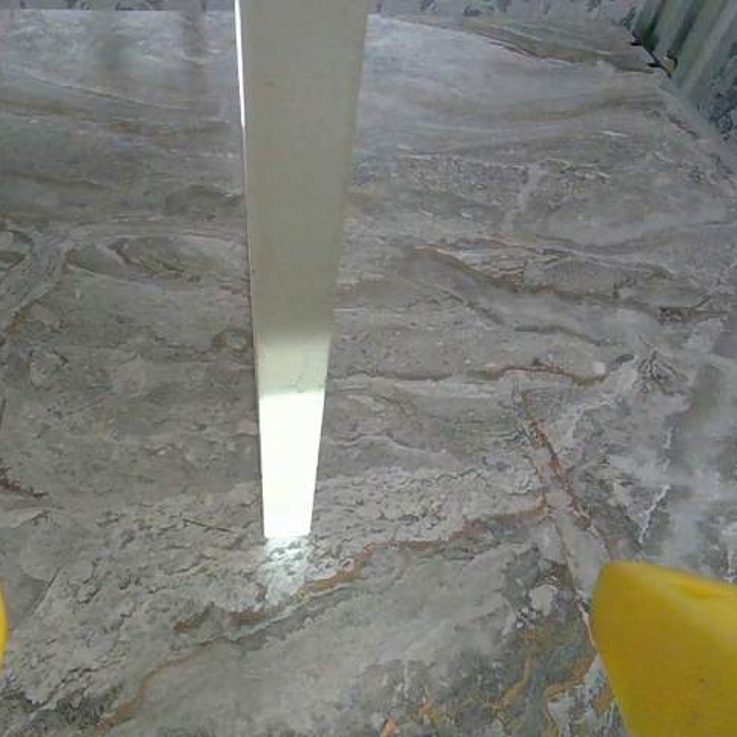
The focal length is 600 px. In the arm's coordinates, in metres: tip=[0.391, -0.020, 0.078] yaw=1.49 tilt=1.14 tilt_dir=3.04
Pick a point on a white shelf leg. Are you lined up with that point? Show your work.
White shelf leg: pixel (294, 231)
Where the gripper would land if it went straight down: (291, 688)
Offset right in the picture ≈ -0.001 m
Offset up in the picture ≈ 0.029 m
Picture right, in the arm's axes = (cos(yaw), sin(yaw)) = (cos(1.49), sin(1.49)) = (0.081, 0.997)
Picture up, in the arm's axes = (-sin(yaw), cos(yaw)) = (-0.997, 0.081)
Move = offset right * picture right + offset up * picture up = -0.001 * (0.081, 0.997) + 0.029 * (-0.997, 0.081) = (-0.029, 0.001) m
Target = tip + move = (0.391, -0.020) + (-0.029, 0.001) = (0.362, -0.019) m
Distance to move = sqrt((-0.029)^2 + 0.001^2) = 0.029 m
Lined up (within 0.02 m)? 0.029 >= 0.02, so no
